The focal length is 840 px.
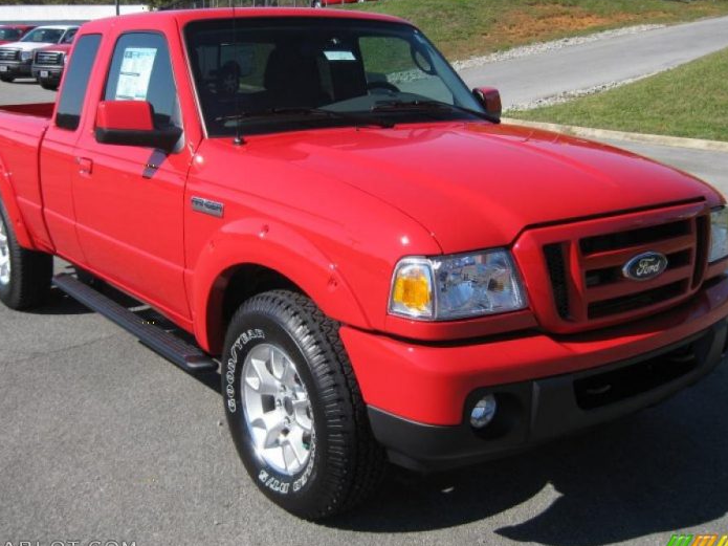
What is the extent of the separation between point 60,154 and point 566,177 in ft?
9.76

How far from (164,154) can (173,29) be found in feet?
2.09

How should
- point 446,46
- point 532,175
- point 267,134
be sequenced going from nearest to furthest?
point 532,175 < point 267,134 < point 446,46

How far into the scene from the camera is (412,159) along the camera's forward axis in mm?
3284

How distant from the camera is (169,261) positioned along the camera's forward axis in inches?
153

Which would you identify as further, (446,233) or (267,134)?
(267,134)

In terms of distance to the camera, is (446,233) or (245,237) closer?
(446,233)

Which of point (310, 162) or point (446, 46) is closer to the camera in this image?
point (310, 162)

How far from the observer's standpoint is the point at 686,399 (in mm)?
4308

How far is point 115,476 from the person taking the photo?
3587mm

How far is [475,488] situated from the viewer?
3.49 metres

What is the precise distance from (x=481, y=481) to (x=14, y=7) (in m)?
68.2

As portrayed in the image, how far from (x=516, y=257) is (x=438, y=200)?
0.33 metres

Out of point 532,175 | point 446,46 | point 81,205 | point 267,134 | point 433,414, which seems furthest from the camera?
point 446,46

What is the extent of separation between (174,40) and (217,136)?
0.61 meters

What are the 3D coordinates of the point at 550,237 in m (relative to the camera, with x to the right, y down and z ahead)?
(0.62, -0.12, 2.83)

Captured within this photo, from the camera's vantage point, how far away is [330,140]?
3631 millimetres

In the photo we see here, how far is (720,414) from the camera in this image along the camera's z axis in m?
4.13

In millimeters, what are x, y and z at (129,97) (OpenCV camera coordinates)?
(-1204, -898, 4315)

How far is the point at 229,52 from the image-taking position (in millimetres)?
3991

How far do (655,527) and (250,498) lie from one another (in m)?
1.57

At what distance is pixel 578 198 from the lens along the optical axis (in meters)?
3.01

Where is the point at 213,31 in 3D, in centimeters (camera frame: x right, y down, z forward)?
(-72, -115, 403)
